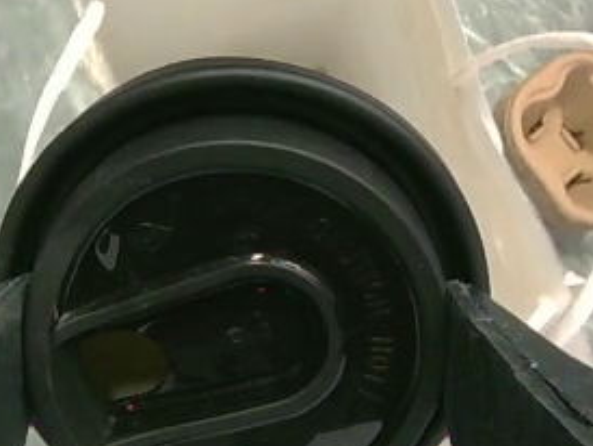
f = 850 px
Input: If I'm looking through this camera, how far away is the takeout coffee @ (241, 299), in inches? Digits only.
Output: 5.4
Input: what is distance between the spot at (146, 87) and the takeout coffee @ (241, 299)
In inches, please. Digits only.
Output: 1.5
Input: How far is the spot at (375, 328) from the spot at (150, 310), in inches? Digits only.
Output: 1.4
